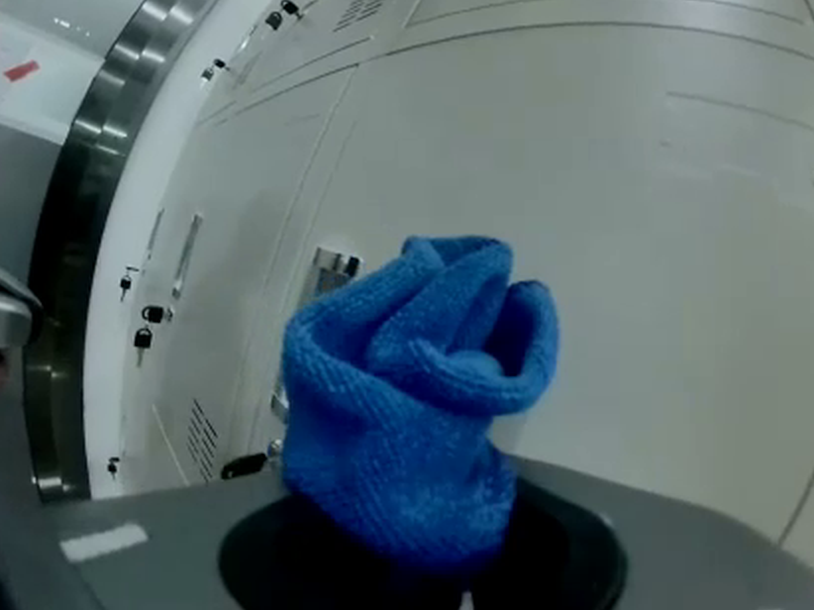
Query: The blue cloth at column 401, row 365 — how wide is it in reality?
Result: 0.054 meters
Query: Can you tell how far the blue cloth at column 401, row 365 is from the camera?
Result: 0.069 meters
